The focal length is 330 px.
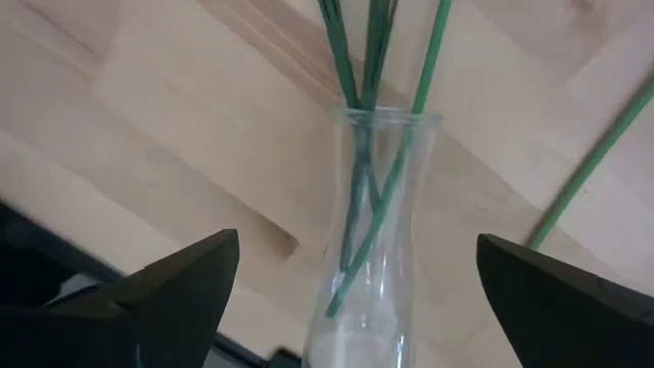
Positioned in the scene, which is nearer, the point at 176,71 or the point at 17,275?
the point at 176,71

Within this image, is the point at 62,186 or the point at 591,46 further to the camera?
the point at 62,186

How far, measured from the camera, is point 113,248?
0.672 ft

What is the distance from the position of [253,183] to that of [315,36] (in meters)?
0.08

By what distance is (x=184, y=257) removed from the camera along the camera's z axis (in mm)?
81

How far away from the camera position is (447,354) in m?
0.22

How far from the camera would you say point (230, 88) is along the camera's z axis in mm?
161

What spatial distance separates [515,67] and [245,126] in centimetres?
13.0

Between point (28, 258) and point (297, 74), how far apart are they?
0.670 feet

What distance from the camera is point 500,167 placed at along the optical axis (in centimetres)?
16.6

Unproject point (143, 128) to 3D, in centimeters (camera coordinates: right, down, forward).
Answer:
(-9.7, -3.0, 17.1)

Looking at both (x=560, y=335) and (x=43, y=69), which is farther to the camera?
(x=43, y=69)

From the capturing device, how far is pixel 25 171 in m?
0.19

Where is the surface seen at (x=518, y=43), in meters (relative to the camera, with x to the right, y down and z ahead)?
(0.083, -0.062, 0.144)

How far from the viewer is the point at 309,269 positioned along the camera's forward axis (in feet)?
0.65

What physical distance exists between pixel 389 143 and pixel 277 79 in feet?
0.21

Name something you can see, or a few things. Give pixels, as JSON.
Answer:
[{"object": "glass vase", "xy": [373, 245]}]

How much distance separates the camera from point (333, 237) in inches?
7.41
